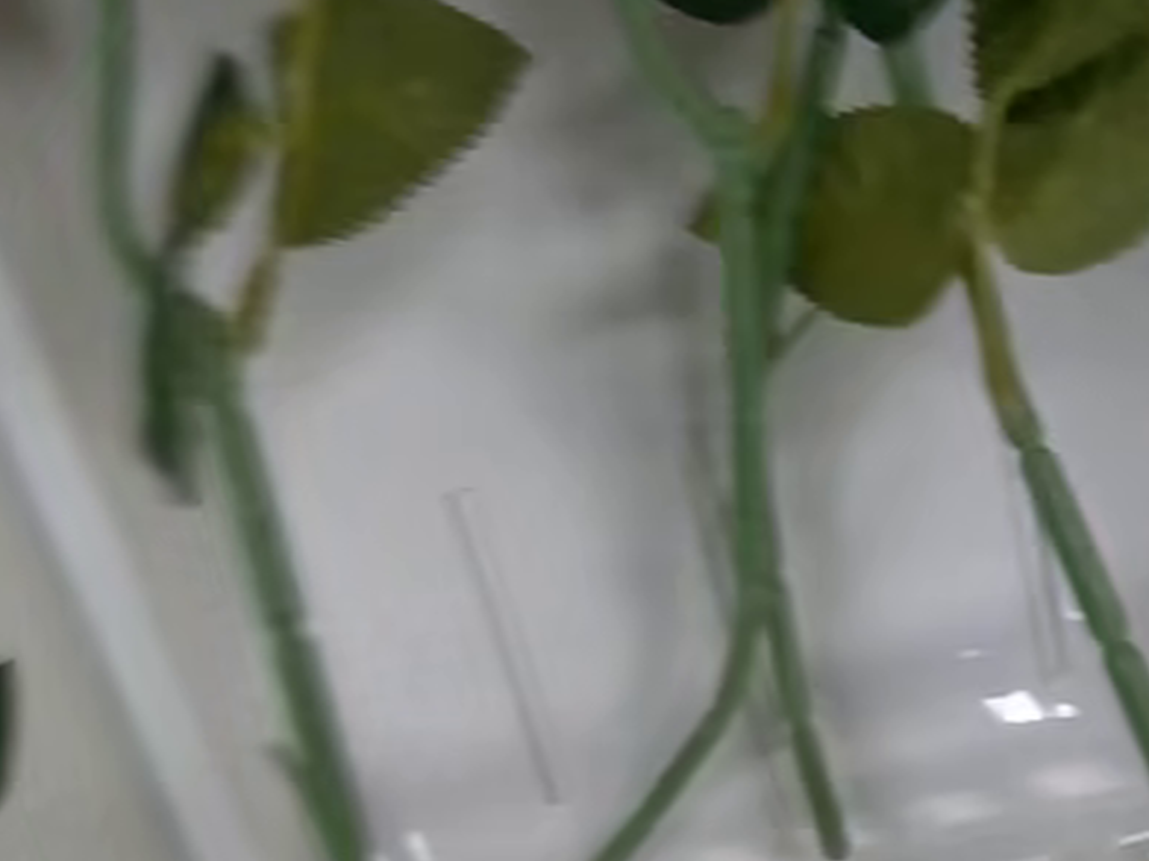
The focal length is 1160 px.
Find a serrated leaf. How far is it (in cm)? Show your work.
Pixel: (883, 213)
Endpoints: (871, 325), (899, 107)
Span in pixels = sqrt((899 - 871)**2 + (325 - 107)**2) = 220 px
Actual span ~ 2.9 cm
Distance = focal length * actual span / span in pixels = 1160 * 2.9 / 220 = 15.3 cm
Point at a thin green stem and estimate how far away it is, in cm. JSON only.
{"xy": [327, 786], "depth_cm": 25.1}
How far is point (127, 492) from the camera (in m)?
0.22
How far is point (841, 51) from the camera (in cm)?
19.3
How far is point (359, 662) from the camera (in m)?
0.25
